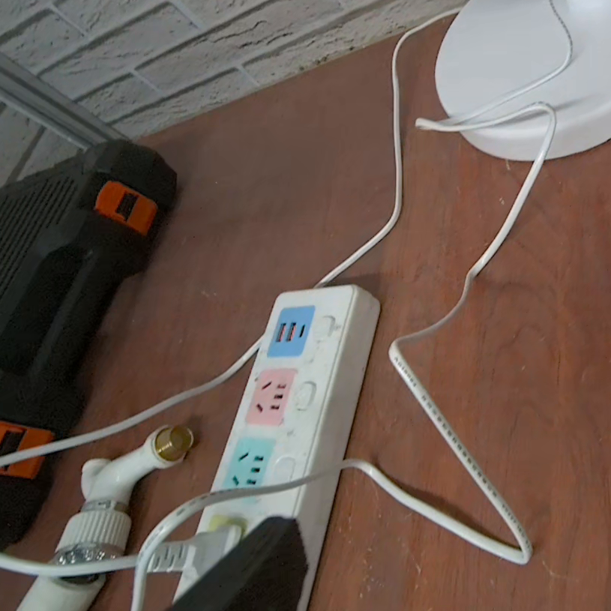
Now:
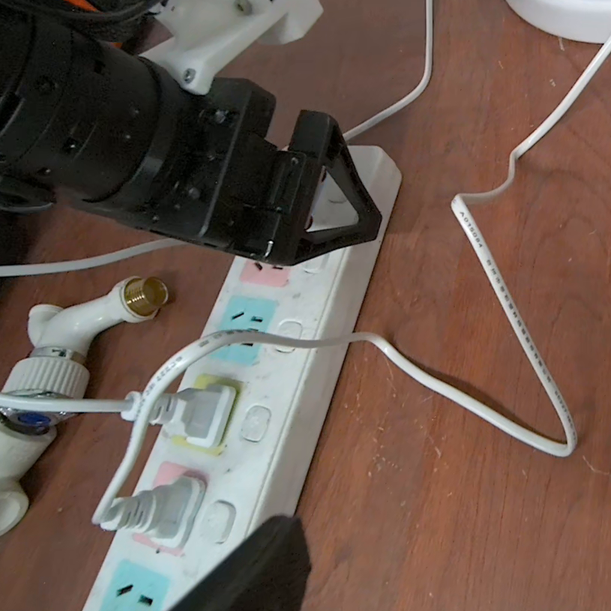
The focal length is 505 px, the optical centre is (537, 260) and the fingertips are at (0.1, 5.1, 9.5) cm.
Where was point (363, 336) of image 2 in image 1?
[351, 463]
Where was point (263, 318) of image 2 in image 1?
[264, 456]
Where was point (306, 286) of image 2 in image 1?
[298, 422]
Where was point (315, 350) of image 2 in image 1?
[306, 483]
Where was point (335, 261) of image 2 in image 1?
[321, 396]
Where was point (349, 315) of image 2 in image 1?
[338, 444]
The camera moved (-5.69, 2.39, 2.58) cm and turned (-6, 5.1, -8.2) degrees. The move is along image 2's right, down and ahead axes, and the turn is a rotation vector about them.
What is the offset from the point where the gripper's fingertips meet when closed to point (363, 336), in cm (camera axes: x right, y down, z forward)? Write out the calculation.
Same point in image 1: (351, 463)
Lens distortion: small
With the camera's turn undone = (351, 463) rotated by (6, -5.1, 8.2) degrees = (282, 379)
Disparity in x = 282 − 363 = -81 px
Pixels from centre = 282 − 537 = -255 px
Depth = (focal length × move right − pixels from centre × move ahead) ÷ disparity = (505 × (-5.69) − (-255) × 2.58) ÷ (-81) = (-2873.45 − (-657.9)) ÷ (-81) = -2215.55 ÷ (-81) = 27.4 cm
Right of the camera ≈ -9.4 cm
Down from the camera ≈ 3.8 cm
Offset = (right, down, depth) − fingertips = (-9.4, 3.8, 27.4) − (0.1, 5.1, 9.5) = (-9.5, -1.3, 17.9) cm
Is that point where the fingertips would close? no
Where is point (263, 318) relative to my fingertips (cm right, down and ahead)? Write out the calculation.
Same point in image 1: (264, 456)
Lens distortion: small
With the camera's turn undone = (264, 456) rotated by (6, -5.1, 8.2) degrees = (190, 362)
Disparity in x = 190 − 263 = -73 px
Pixels from centre = 190 − 537 = -347 px
Depth = (focal length × move right − pixels from centre × move ahead) ÷ disparity = (505 × (-5.69) − (-347) × 2.58) ÷ (-73) = (-2873.45 − (-895.26)) ÷ (-73) = -1978.19 ÷ (-73) = 27.1 cm
Right of the camera ≈ -14.7 cm
Down from the camera ≈ 2.9 cm
Offset = (right, down, depth) − fingertips = (-14.7, 2.9, 27.1) − (0.1, 5.1, 9.5) = (-14.8, -2.2, 17.6) cm
Is that point where the fingertips would close? no
